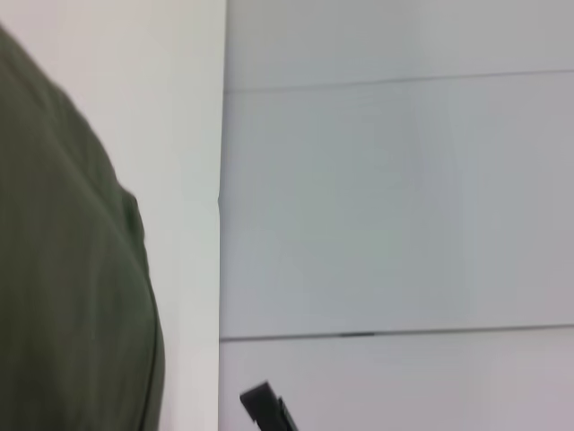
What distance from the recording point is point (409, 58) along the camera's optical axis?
0.818 metres

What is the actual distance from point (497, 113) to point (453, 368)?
1.184ft

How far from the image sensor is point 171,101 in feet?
1.716

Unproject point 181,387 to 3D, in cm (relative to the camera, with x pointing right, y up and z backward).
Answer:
(-8.8, -15.0, -48.9)

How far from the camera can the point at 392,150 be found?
772 mm

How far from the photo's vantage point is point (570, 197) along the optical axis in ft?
2.389

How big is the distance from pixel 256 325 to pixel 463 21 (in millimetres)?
547

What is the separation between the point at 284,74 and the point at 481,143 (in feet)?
0.988

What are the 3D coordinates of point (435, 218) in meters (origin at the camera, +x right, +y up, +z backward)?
(0.207, 0.000, -0.735)

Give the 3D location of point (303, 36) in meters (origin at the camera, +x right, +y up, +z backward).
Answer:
(0.035, 0.281, -0.845)

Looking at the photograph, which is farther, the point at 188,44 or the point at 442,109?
the point at 442,109

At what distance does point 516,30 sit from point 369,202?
349mm

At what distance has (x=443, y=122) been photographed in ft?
2.559

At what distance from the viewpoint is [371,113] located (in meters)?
0.793

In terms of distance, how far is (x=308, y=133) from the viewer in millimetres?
790

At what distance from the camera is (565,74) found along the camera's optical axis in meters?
0.790

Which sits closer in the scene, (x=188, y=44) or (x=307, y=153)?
(x=188, y=44)

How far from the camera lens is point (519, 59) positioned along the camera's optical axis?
0.802 meters

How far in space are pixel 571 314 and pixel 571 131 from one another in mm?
254

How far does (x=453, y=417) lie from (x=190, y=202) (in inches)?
15.75
